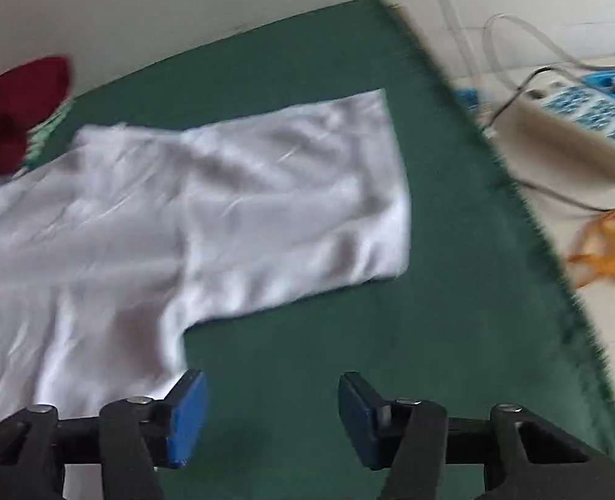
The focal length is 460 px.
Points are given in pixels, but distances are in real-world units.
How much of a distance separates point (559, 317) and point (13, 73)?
0.646 meters

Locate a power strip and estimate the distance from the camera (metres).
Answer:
(597, 127), 0.370 metres

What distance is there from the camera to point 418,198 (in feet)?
0.832

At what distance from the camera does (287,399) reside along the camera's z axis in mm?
187

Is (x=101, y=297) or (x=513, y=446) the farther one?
(x=101, y=297)

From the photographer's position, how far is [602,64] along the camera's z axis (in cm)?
48.6

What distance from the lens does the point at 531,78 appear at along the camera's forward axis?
1.590 ft

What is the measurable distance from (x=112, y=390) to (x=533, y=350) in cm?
20.2

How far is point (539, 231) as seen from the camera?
21.2cm

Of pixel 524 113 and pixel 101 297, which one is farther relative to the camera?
pixel 524 113

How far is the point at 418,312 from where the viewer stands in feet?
0.660

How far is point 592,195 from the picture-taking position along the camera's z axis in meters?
0.348

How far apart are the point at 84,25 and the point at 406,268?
1.803 feet

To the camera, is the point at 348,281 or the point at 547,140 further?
the point at 547,140

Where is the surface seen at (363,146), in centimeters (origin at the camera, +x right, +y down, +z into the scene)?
(3.8, -6.9, 29.8)

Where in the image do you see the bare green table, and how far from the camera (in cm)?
(426,298), 20.5 cm

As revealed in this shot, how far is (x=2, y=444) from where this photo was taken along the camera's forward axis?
0.064 meters

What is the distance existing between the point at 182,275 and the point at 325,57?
0.299 meters

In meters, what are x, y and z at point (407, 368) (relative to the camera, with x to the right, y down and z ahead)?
(0.042, 0.049, 0.183)
